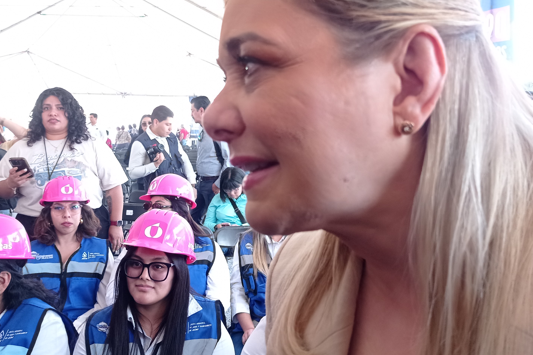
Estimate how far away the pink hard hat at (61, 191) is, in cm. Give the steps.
Edge pixels: (39, 202), (88, 199)
True span ≈ 22.2 cm
Span in the image = sqrt((88 - 39)^2 + (202 - 199)^2) = 49 px
Focal length ≈ 600 px
Distance = focal length * true span / span in the image = 600 * 22.2 / 49 = 271.8 cm
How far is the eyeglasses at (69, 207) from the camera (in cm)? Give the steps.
Edge pixels: (51, 208), (81, 208)
True span ≈ 13.6 cm
Span in the image = 81 - 51 = 30 px
Distance = focal length * true span / span in the image = 600 * 13.6 / 30 = 272.0 cm
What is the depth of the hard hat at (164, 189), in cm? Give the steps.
Edge pixels: (139, 196), (196, 205)
True span ≈ 26.0 cm
Span in the image = sqrt((196 - 139)^2 + (205 - 196)^2) = 58 px
Distance = focal length * true span / span in the image = 600 * 26.0 / 58 = 269.0 cm
